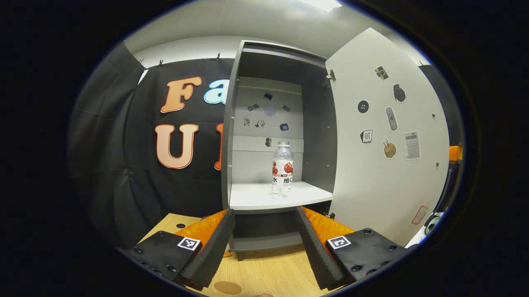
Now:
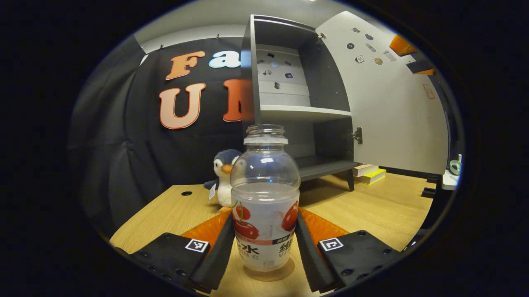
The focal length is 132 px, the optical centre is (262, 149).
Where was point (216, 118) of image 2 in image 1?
[208, 165]
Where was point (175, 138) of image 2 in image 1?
[171, 175]
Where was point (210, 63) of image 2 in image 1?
[206, 97]
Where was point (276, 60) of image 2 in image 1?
[273, 104]
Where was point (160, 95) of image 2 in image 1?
[156, 129]
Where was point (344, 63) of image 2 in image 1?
[345, 135]
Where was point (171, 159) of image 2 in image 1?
[167, 192]
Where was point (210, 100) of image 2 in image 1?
[203, 145]
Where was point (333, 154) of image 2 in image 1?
hidden
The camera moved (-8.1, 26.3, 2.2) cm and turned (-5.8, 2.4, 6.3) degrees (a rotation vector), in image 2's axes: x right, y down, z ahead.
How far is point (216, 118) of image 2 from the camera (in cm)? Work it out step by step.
Match in image 1: (208, 165)
Lens distortion: too large to triangulate
Depth by eye ≈ 68.6 cm
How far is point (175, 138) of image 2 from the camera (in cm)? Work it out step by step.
Match in image 1: (171, 175)
Lens distortion: too large to triangulate
Depth by eye ≈ 64.0 cm
